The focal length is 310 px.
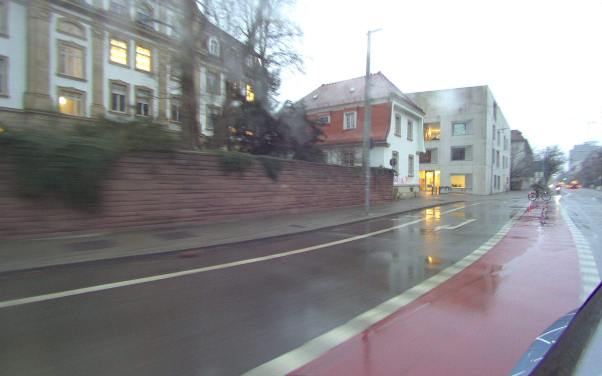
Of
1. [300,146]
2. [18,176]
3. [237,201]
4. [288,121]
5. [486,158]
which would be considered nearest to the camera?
[18,176]

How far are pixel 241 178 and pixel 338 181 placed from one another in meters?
6.95

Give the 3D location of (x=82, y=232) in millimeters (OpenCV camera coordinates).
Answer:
(-5726, 1234, 8325)

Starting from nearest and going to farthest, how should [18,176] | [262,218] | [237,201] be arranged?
[18,176]
[237,201]
[262,218]

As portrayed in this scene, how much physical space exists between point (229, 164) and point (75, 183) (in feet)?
15.4

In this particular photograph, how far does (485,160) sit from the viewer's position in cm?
3966

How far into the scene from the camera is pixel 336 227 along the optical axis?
447 inches

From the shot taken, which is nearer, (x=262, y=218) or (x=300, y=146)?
(x=262, y=218)

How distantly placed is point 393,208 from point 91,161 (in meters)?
14.5

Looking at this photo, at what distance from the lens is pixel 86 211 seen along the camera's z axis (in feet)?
27.3

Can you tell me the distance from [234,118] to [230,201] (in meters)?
6.39

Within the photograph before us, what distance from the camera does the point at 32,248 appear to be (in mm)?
6597

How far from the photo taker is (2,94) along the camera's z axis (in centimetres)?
2303

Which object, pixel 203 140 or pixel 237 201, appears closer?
pixel 237 201

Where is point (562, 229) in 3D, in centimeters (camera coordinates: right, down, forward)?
(871, 141, 1018)

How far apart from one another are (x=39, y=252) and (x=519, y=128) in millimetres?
91188

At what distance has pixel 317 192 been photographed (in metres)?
15.7

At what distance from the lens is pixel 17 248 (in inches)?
262

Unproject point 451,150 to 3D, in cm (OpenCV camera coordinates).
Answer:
(2101, -439, 4220)

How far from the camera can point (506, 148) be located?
176ft

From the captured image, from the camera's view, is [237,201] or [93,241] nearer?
[93,241]

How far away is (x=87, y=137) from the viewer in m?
8.30

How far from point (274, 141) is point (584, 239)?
12.6 meters
